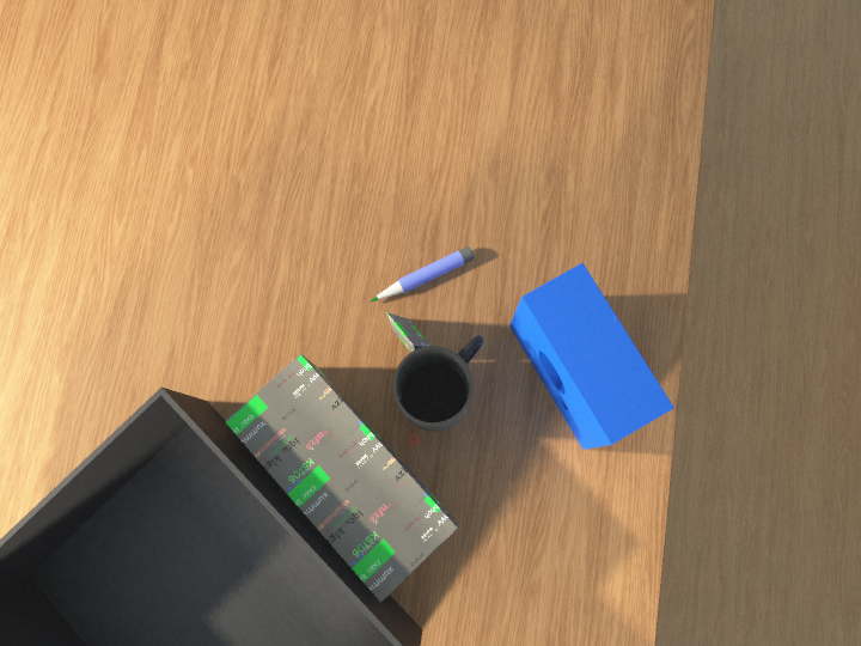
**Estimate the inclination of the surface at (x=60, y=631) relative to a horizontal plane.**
90°

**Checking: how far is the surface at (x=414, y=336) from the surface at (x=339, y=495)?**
18.2 cm

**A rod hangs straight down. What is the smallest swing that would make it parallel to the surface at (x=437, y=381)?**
90°

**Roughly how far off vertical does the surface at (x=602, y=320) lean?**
90°

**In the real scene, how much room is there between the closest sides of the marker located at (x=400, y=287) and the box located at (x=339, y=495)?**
9.4 cm

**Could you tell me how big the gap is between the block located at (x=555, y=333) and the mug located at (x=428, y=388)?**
4.0 cm

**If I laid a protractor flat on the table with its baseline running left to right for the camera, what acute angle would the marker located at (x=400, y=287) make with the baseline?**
26°

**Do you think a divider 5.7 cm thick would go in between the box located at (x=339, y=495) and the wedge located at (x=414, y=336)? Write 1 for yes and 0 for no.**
1

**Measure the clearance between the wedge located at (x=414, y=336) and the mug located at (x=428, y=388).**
0.6 cm

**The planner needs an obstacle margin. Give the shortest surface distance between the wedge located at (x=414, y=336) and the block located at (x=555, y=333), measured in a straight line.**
9.0 cm

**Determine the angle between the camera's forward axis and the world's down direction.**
12°

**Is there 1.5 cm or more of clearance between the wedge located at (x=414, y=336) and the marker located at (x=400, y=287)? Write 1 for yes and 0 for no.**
1

